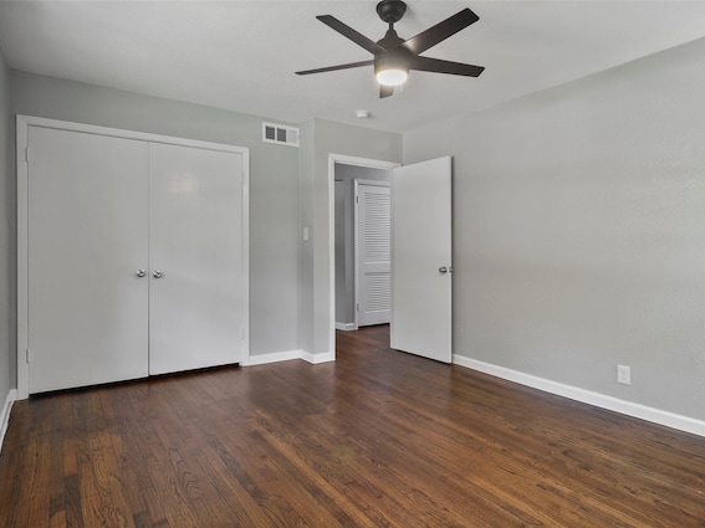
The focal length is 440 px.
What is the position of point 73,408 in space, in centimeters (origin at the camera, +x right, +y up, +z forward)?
(-198, -103, 320)

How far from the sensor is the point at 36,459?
8.00 feet

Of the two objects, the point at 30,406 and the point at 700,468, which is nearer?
the point at 700,468

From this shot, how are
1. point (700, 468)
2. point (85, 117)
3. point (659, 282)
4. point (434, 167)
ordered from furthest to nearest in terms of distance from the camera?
1. point (434, 167)
2. point (85, 117)
3. point (659, 282)
4. point (700, 468)

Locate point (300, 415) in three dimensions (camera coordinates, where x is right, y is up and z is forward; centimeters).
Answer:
(-36, -104, 303)

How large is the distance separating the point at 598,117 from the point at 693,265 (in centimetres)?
122

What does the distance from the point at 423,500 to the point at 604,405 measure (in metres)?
1.87

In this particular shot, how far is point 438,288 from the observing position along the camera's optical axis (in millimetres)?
4386

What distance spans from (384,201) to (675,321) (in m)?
4.48

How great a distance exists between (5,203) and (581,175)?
412 cm

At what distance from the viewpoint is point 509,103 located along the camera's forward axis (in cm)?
380

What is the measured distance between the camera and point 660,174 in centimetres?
283

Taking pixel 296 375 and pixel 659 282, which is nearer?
pixel 659 282

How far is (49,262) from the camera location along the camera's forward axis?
3.44 meters

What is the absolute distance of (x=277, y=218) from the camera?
4.50 metres

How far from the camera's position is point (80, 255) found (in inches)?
140

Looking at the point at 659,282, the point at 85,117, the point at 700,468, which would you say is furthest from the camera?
the point at 85,117

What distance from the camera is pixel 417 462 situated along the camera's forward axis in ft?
7.68

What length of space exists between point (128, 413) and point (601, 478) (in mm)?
2939

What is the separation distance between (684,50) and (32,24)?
3.94m

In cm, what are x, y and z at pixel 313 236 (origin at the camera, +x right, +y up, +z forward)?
(-38, 27, 439)

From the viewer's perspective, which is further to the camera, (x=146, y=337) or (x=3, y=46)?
(x=146, y=337)

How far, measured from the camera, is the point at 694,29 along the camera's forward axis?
8.30ft
